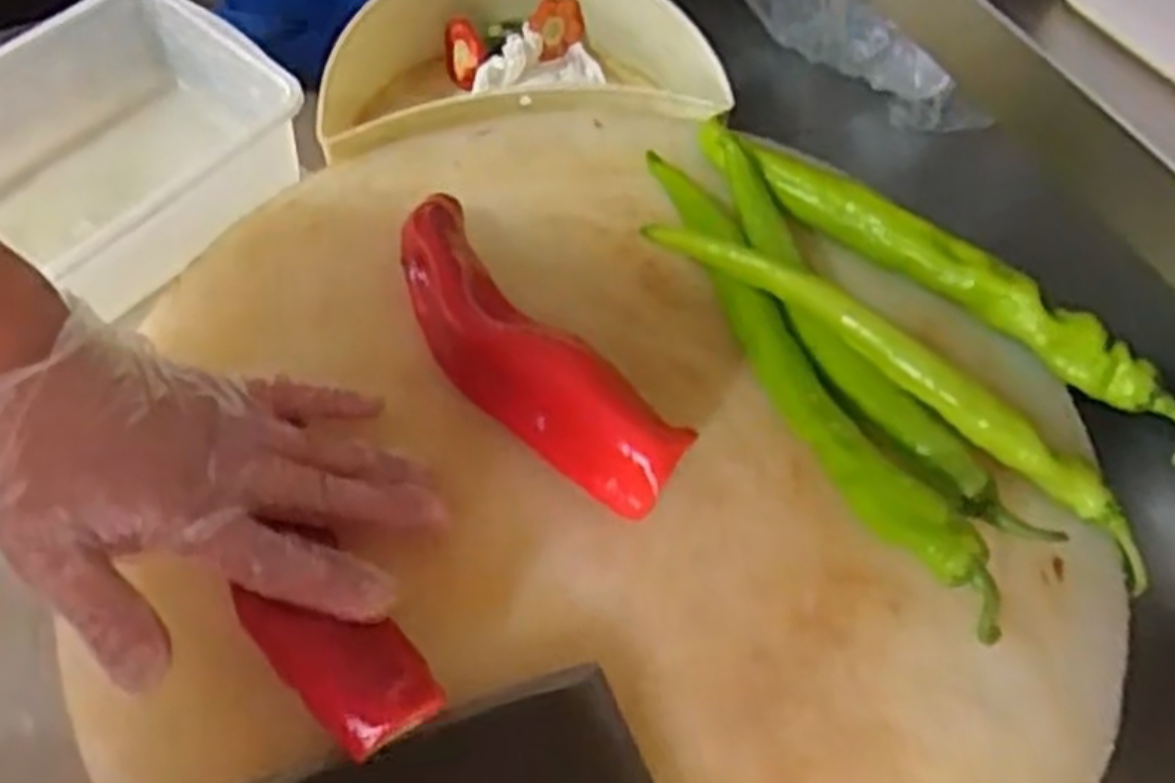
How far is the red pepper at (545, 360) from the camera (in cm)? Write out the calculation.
Edges: (399, 239), (660, 493)
Physical size ≈ 17.2 cm
Apparent size = √((660 - 399)² + (493 - 239)²) = 364 px
Focal length ≈ 1090 px
Depth = focal length × physical size / apparent size = 1090 × 17.2 / 364 = 51.5 cm
